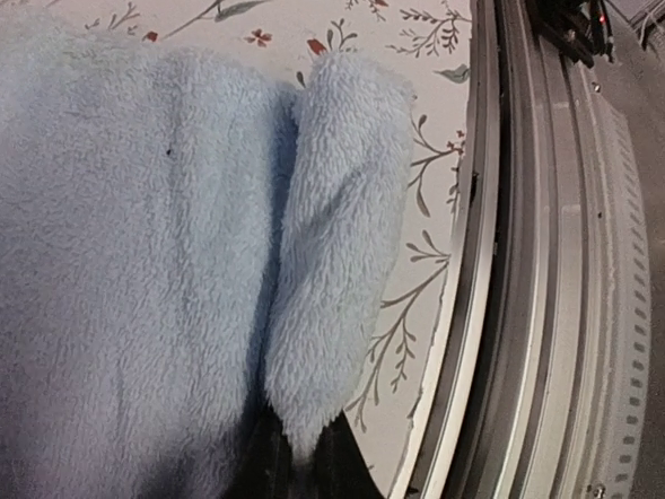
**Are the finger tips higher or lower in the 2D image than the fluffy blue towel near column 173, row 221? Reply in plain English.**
In the 2D image, the finger tips appear lower than the fluffy blue towel near column 173, row 221.

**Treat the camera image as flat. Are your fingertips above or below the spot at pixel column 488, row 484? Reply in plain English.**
In the camera image, the fingertips are above the spot at pixel column 488, row 484.

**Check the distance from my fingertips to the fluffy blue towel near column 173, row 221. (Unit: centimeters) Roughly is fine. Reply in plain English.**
From the end effector fingertips to the fluffy blue towel near column 173, row 221 it is 6 cm.

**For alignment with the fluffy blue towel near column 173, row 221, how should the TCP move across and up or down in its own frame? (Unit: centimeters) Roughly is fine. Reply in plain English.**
In the gripper's frame, pointing the fingers straight at the fluffy blue towel near column 173, row 221 calls for a shift of 3 cm to the left and 4 cm up.

